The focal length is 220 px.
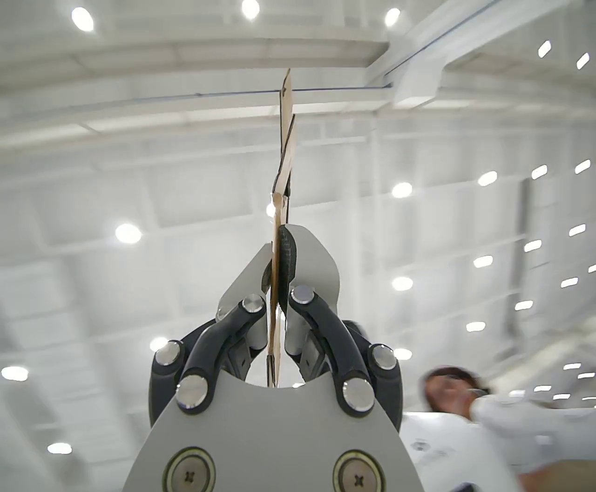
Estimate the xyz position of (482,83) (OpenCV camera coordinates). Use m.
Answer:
(2.578, -2.044, 2.645)

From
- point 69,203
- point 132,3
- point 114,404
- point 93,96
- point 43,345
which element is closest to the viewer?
point 132,3

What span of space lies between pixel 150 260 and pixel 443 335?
4.47 m

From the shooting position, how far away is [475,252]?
10.906 feet

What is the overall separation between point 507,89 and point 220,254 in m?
4.46

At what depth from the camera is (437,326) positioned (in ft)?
11.34

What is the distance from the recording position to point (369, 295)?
308.2 cm

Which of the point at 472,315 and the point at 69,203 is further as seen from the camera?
the point at 472,315

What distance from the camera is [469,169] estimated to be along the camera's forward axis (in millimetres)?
3055

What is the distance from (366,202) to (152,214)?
249.9 cm

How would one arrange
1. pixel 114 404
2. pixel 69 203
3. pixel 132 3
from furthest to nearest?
pixel 114 404 > pixel 69 203 > pixel 132 3

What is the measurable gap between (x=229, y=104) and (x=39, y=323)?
10.590 ft

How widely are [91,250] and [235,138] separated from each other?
1.98 meters

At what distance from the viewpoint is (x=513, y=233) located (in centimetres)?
341.4

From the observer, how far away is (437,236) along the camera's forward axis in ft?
10.32

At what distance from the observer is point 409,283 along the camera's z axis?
3.17 meters

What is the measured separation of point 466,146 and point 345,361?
4.08 metres

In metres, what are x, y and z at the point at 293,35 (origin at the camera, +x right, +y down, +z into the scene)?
(0.068, -1.855, 1.938)

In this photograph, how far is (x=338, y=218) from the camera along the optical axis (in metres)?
2.76

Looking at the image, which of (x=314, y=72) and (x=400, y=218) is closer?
(x=314, y=72)

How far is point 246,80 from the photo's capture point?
2.21 m

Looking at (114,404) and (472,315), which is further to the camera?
(472,315)

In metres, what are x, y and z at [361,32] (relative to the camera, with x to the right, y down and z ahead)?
(0.737, -2.013, 2.038)
